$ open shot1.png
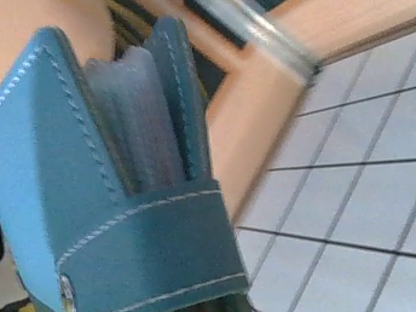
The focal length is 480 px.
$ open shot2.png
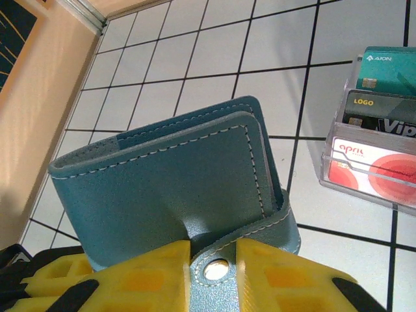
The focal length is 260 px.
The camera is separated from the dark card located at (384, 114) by 0.221 m.
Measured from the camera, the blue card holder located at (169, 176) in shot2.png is 0.074 m away.
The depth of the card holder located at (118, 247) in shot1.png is 0.086 m.
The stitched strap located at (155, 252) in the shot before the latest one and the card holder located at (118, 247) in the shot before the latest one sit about 0.008 m from each other.
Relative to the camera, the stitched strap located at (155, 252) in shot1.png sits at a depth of 0.083 m.
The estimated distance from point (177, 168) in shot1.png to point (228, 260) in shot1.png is 0.020 m.
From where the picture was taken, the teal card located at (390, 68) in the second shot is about 0.218 m away.
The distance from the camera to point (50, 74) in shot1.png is 0.094 m.
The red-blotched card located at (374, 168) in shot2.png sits 0.223 m from the camera.
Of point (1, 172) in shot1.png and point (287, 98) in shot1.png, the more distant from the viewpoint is point (287, 98) in shot1.png.
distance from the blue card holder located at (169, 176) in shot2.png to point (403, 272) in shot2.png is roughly 0.249 m
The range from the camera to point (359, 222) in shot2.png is 0.247 m.
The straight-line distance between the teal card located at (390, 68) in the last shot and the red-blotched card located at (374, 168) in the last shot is 0.086 m.
